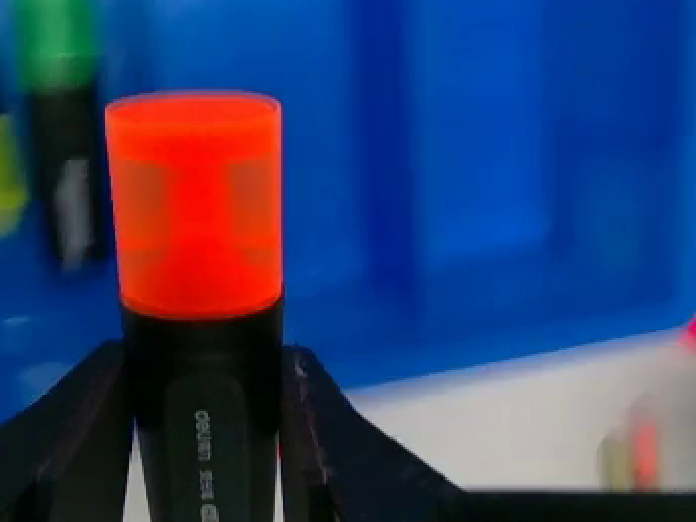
Which one is more distant from the lens: the spot at (316,37) or the spot at (308,427)? spot at (316,37)
Does the camera see the spot at (29,75) from a shorter distance than the blue tray at (535,83)? Reply YES or NO. YES.
quick q: the orange cap at (193,201) under 2 in from the cam? Reply YES or NO. NO.
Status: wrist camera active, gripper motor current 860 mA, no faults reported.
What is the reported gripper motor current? 860 mA.
What depth does the camera see the spot at (648,231) at? Report lengths in inches. No need to be exact. Just the number. 11
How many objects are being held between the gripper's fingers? One object.
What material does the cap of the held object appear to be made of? The cap appears to be made of plastic.
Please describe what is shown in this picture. A dark gripper holds a black marker with a bright orange-red cap in front of a blurred blue tray on a white surface, with a green and black object at the left.
